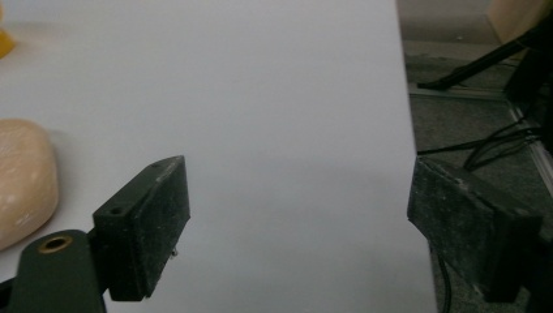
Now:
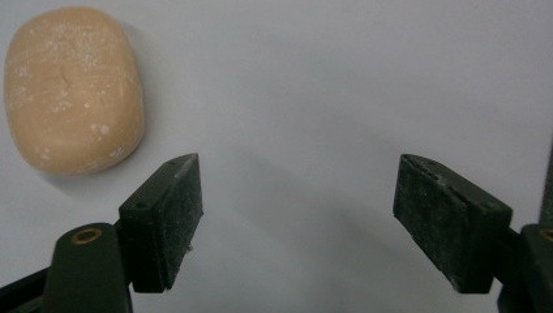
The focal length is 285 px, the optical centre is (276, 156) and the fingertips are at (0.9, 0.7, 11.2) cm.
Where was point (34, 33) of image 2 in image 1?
out of view
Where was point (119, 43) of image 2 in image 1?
[36, 136]
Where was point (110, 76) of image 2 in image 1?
[22, 157]
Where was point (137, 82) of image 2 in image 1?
[51, 161]
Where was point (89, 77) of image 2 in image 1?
[1, 161]
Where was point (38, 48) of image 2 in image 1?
out of view
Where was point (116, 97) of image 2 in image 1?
[26, 171]
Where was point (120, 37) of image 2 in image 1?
[39, 133]
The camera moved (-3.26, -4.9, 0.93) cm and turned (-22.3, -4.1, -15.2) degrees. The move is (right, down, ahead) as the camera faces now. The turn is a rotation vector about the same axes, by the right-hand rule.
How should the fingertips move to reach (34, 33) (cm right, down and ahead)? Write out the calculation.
Same point in image 1: out of view, so can't triangulate
Depth by eye ≈ 12.6 cm
Right of the camera = (x − centre x) × depth ÷ focal length = (34 − 276) × 12.6 ÷ 285 = -10.7 cm
Down from the camera = (y − centre y) × depth ÷ focal length = (33 − 156) × 12.6 ÷ 285 = -5.4 cm
Offset = (right, down, depth) − fingertips = (-10.7, -5.4, 12.6) − (0.9, 0.7, 11.2) = (-11.6, -6.1, 1.4) cm
If I closed now, would that point be between the fingertips? no
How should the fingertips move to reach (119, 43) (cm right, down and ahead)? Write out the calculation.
Same point in image 1: (36, 136)
Lens distortion: small
Without the rotation = (36, 136) rotated by (22.3, 4.1, 15.2) degrees = (65, -49)
Disparity in y = -49 − 43 = -92 px
Pixels from centre = -49 − 156 = -205 px
Depth = (focal length × move down − pixels from centre × move ahead) ÷ disparity = (285 × (-4.9) − (-205) × 0.93) ÷ (-92) = (-1396.5 − (-190.65)) ÷ (-92) = -1205.85 ÷ (-92) = 13.1 cm
Right of the camera = (x − centre x) × depth ÷ focal length = (119 − 276) × 13.1 ÷ 285 = -7.2 cm
Down from the camera = (y − centre y) × depth ÷ focal length = (43 − 156) × 13.1 ÷ 285 = -5.2 cm
Offset = (right, down, depth) − fingertips = (-7.2, -5.2, 13.1) − (0.9, 0.7, 11.2) = (-8.1, -5.9, 1.9) cm
If I closed now, would that point be between the fingertips? no
